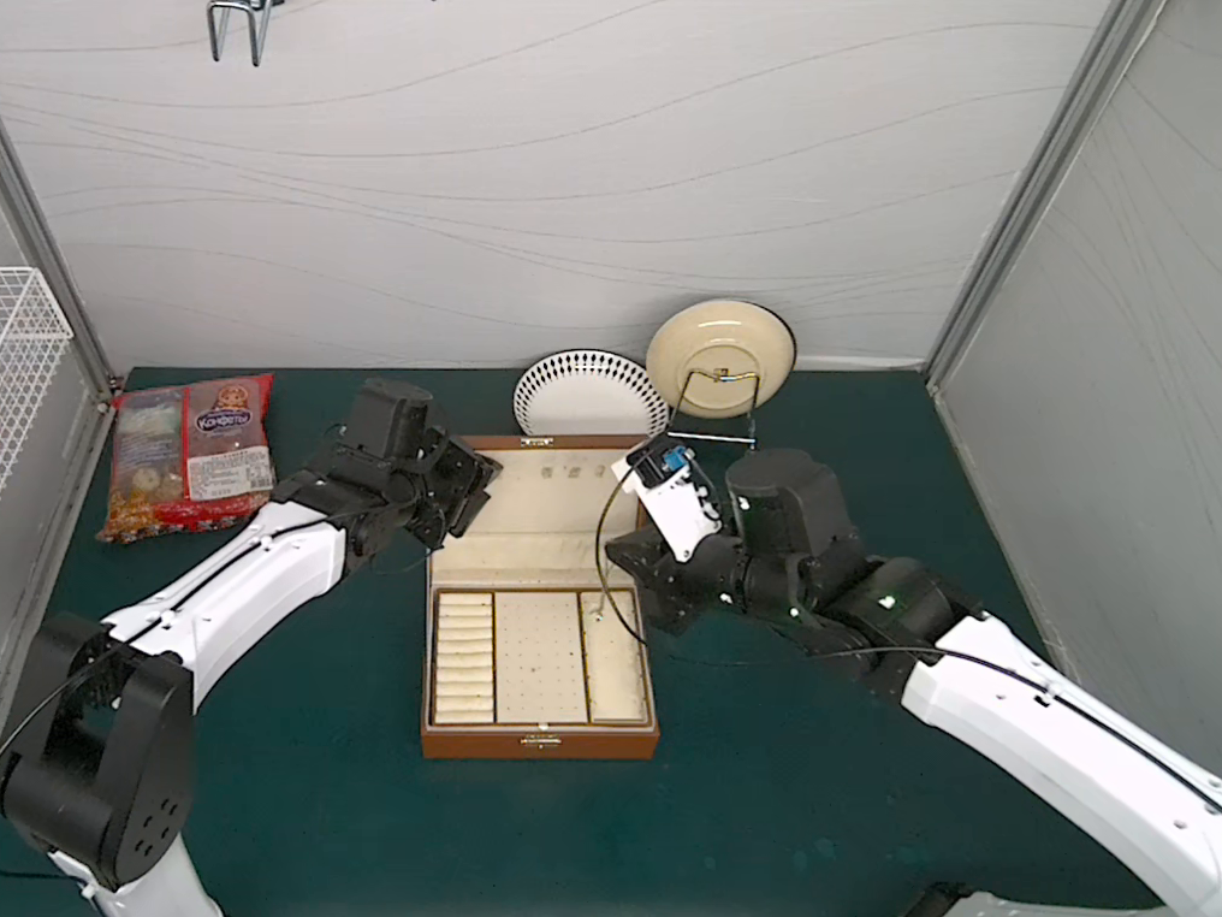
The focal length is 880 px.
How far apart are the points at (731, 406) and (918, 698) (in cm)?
60.7
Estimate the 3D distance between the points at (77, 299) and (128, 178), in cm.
20.8
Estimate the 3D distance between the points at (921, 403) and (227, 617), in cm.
106.8
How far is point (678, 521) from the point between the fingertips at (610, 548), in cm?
11.0
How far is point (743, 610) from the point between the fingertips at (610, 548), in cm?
14.6
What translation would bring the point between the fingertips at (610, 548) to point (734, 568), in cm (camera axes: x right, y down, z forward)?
7.2, 0.1, -12.8
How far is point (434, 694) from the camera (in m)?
0.870
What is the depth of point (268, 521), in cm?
61.5
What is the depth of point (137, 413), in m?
1.125
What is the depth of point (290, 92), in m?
0.947
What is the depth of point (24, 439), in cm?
73.6
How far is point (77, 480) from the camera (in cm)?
117.9
